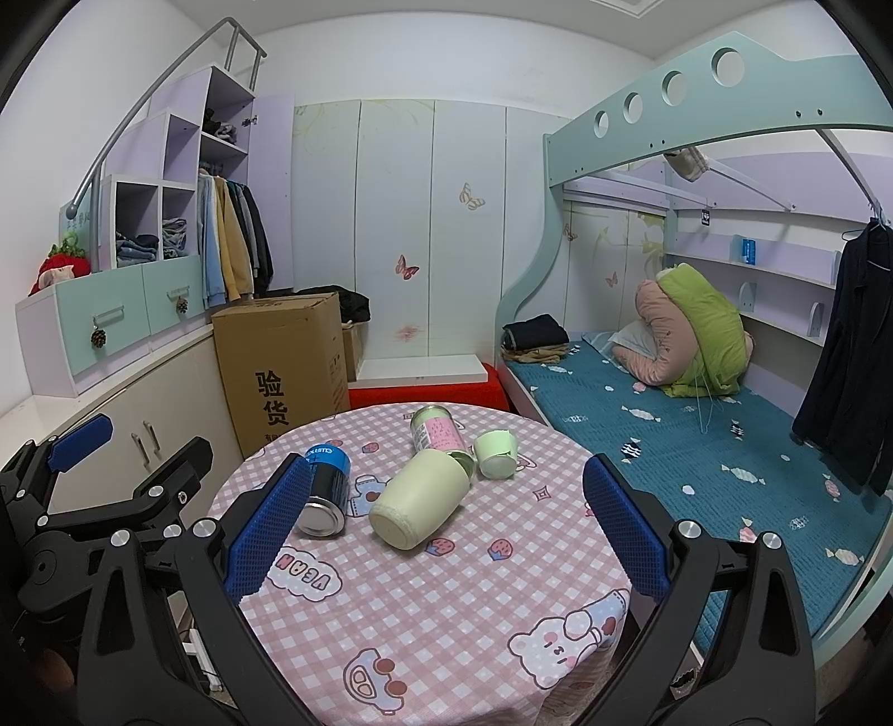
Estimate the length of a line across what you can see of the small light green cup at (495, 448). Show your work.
True size ≈ 6.8 cm
Edge pixels: (495, 430), (495, 479)
Size in pixels = 479 - 430 = 49 px
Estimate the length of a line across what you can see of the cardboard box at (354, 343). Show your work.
True size ≈ 27.9 cm
Edge pixels: (354, 323), (354, 381)
Size in pixels = 381 - 323 = 58 px
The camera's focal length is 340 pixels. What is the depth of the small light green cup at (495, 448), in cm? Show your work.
Depth = focal length × true size / size in pixels = 340 × 6.8 / 49 = 47.2 cm
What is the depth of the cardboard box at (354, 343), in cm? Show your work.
Depth = focal length × true size / size in pixels = 340 × 27.9 / 58 = 163.6 cm
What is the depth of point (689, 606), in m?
0.042
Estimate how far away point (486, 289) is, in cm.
186.5
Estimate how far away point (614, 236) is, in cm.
181.1
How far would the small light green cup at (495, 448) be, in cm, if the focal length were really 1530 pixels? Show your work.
Depth = focal length × true size / size in pixels = 1530 × 6.8 / 49 = 212.3 cm
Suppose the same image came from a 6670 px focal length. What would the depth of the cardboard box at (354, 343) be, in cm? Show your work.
Depth = focal length × true size / size in pixels = 6670 × 27.9 / 58 = 3208.5 cm
